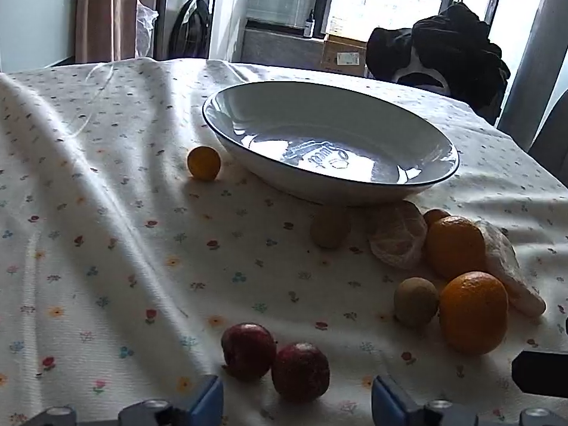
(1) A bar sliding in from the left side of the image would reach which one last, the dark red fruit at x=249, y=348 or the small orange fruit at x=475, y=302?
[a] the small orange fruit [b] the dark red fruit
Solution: a
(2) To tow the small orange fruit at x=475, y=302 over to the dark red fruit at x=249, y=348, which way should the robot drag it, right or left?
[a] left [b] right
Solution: a
